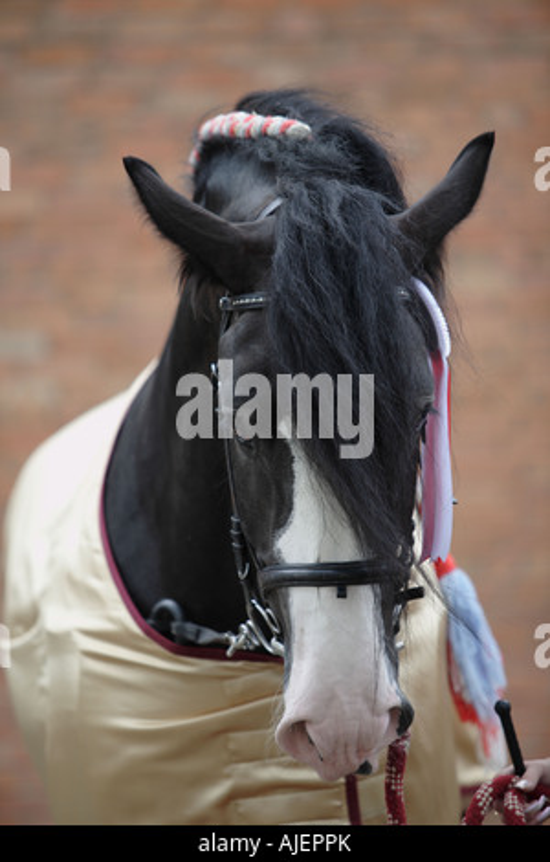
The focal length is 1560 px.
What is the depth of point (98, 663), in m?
2.27
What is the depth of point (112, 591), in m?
2.28
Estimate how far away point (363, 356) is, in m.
1.78
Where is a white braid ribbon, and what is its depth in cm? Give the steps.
Position in the image: (248, 129)
Endpoints: (197, 136), (307, 125)
Apparent size = √((307 − 197)² + (136 − 125)²) = 111 px
Physical size ≈ 14.9 cm
Depth = focal length × physical size / apparent size = 1560 × 14.9 / 111 = 209.4 cm
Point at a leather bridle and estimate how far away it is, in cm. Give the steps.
Position in the image: (290, 571)
Endpoints: (220, 299), (283, 652)
Apparent size = √((283 − 220)² + (652 − 299)²) = 359 px
Physical size ≈ 43.1 cm
Depth = focal length × physical size / apparent size = 1560 × 43.1 / 359 = 187.3 cm
